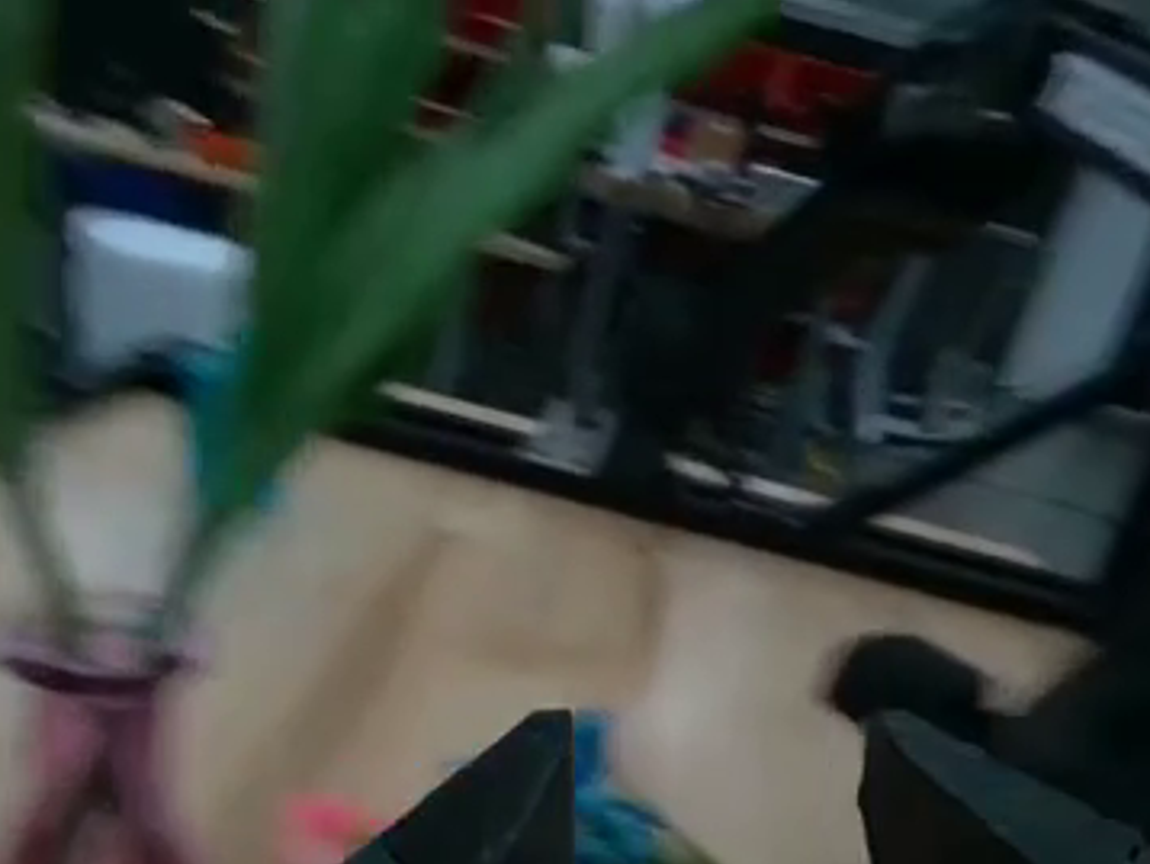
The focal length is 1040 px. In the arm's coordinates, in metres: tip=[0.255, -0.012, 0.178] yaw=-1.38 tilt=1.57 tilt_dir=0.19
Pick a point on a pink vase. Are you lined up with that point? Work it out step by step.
Pink vase: at (81, 769)
Spot straight below the gripper: below the image
Gap right in the image ≈ -0.093 m
Gap up in the image ≈ 0.061 m
Image right, in the arm's axes = (cos(yaw), sin(yaw)) = (cos(-1.38), sin(-1.38)) = (0.190, -0.982)
Image up, in the arm's axes = (-sin(yaw), cos(yaw)) = (0.982, 0.190)
Move = gap right × image right + gap up × image up = -0.093 × (0.190, -0.982) + 0.061 × (0.982, 0.190) = (0.042, 0.103) m
Goal = tip + move = (0.255, -0.012) + (0.042, 0.103) = (0.297, 0.091) m
Length of the move = √(0.042² + 0.103²) = 0.111 m
Lined up (within 0.02 m)? 0.111 ≥ 0.02, so no
